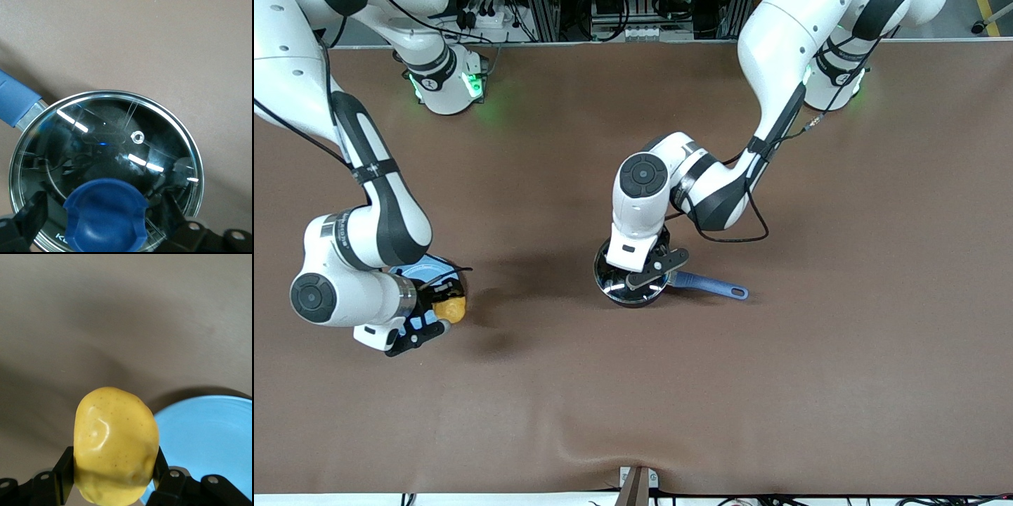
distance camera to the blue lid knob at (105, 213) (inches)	5.4
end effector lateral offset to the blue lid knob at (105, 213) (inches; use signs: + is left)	-0.1
